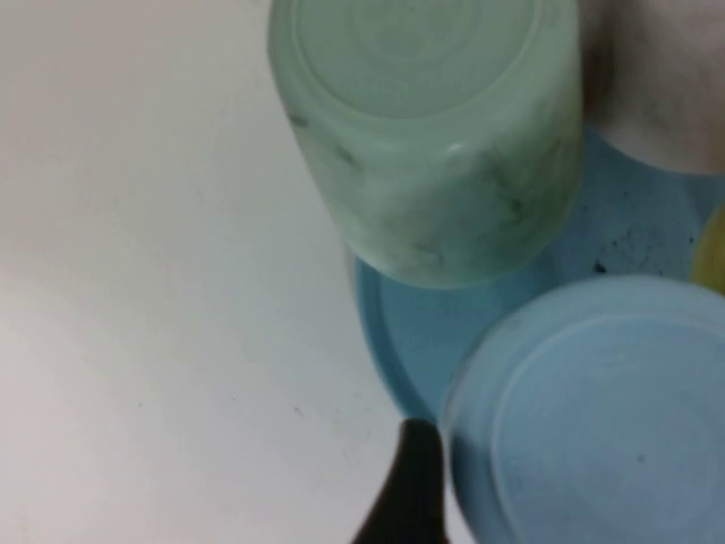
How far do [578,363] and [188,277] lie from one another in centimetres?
21.3

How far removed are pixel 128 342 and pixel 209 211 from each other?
64 mm

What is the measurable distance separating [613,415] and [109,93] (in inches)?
10.92

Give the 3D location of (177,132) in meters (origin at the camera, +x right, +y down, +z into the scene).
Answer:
(-0.079, -0.067, 0.298)

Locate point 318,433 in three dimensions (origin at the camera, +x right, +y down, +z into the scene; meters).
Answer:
(-0.016, 0.056, 0.264)

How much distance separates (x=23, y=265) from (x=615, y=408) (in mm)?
276

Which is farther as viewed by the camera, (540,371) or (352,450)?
(352,450)

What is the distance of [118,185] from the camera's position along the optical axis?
0.300 meters

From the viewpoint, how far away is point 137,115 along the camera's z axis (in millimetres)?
303

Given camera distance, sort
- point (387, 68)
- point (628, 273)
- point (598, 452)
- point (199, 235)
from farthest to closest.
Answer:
point (199, 235) > point (628, 273) > point (387, 68) > point (598, 452)

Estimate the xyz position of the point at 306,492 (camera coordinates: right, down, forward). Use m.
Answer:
(-0.020, 0.078, 0.261)

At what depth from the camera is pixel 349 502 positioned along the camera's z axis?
0.257 metres

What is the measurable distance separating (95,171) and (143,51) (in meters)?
0.058

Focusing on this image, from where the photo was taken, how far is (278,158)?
0.939 ft

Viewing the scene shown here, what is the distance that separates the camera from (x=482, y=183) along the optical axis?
13.3 centimetres

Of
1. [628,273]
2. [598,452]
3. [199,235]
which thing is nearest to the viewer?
[598,452]

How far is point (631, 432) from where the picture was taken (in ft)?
0.317

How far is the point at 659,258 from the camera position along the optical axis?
248mm

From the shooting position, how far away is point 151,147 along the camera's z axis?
0.299 meters

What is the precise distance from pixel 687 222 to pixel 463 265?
0.391ft

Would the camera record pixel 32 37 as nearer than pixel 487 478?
No

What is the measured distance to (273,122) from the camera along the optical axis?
28.9cm

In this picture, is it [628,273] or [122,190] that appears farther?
[122,190]
